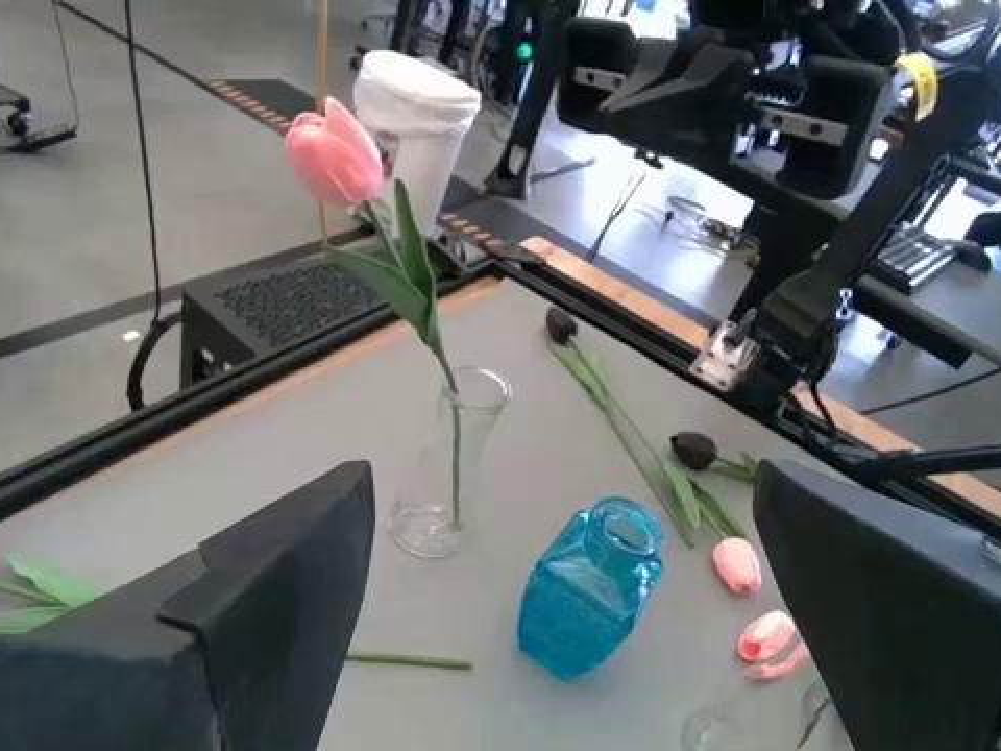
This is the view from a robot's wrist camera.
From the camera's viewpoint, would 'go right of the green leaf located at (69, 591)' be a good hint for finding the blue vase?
yes
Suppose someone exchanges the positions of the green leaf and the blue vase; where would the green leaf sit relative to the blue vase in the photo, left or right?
right
